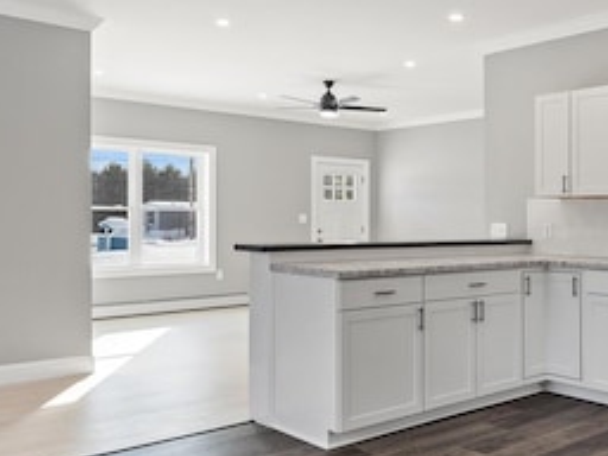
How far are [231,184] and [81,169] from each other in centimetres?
416

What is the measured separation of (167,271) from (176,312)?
518 millimetres

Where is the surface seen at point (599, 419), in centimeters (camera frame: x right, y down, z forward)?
(173, 112, 405)

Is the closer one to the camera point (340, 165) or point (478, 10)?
point (478, 10)

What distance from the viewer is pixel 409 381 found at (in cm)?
393

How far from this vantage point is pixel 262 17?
551 cm

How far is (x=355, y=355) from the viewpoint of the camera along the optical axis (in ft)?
12.2

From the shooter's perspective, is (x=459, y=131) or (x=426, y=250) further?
(x=459, y=131)

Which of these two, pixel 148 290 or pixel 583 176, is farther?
pixel 148 290

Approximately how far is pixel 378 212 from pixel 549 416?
7390 millimetres

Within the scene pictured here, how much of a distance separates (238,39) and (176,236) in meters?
3.98

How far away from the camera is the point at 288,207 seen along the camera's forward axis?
1037cm

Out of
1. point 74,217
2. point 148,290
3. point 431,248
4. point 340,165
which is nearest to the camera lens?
point 431,248

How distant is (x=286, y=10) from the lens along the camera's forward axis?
530 cm

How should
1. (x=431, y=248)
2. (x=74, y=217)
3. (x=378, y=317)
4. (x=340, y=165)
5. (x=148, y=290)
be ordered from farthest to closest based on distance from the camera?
(x=340, y=165) > (x=148, y=290) > (x=74, y=217) > (x=431, y=248) > (x=378, y=317)

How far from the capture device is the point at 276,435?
3972 millimetres

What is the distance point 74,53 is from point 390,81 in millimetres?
3389

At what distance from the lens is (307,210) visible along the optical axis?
1061 cm

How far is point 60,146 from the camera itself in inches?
223

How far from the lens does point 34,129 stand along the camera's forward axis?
557 centimetres

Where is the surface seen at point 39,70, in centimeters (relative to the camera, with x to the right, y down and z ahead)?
(-188, -114, 560)

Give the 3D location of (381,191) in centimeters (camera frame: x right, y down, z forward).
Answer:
(125, -58, 1137)

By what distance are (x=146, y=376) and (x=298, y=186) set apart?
17.5 feet
